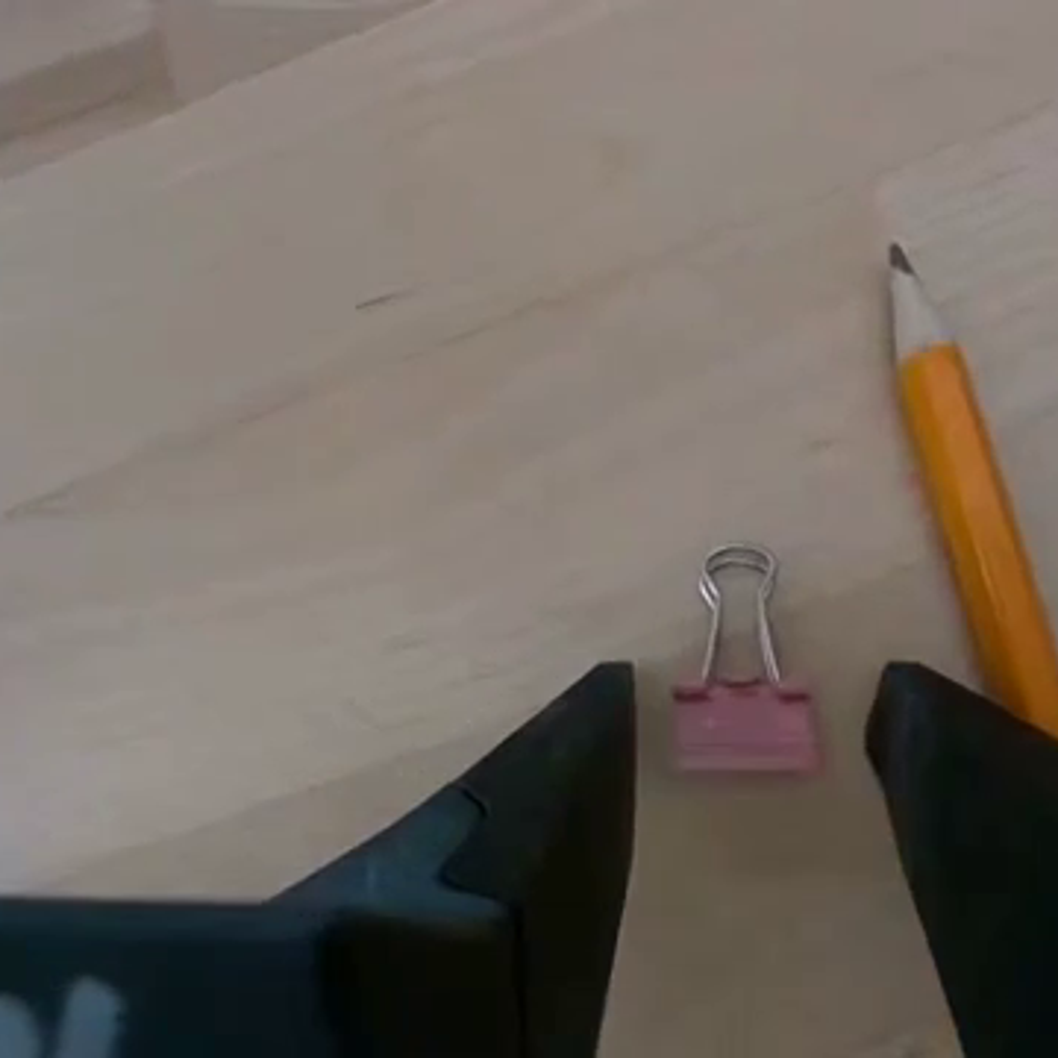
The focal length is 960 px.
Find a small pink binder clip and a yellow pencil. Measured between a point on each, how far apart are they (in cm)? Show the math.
Small pink binder clip: at (745, 718), depth ~ 10.7 cm
Yellow pencil: at (1021, 659), depth ~ 10.2 cm
Difference across the image ~ 3.0 cm
Depth difference = 10.7 - 10.2 = 0.5 cm
Distance = sqrt(difference across the image**2 + depth difference**2) = sqrt(3.0**2 + 0.5**2) = 3.0 cm
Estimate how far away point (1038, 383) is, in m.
0.110
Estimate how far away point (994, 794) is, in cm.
7.4
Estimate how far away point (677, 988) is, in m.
0.105
